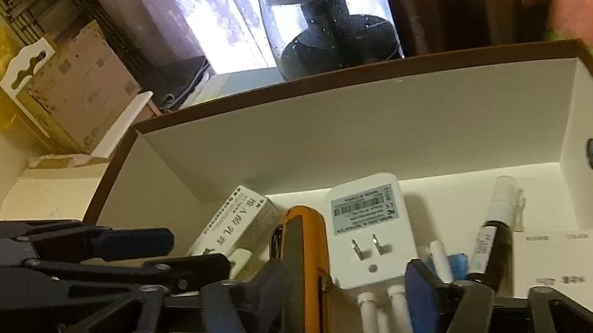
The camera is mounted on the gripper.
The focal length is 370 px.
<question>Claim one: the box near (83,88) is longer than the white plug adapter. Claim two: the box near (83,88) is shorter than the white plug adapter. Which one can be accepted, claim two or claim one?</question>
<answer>claim one</answer>
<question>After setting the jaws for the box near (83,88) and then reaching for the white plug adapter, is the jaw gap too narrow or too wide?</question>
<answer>too wide</answer>
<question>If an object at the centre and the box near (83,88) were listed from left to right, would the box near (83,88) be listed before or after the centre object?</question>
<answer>before</answer>
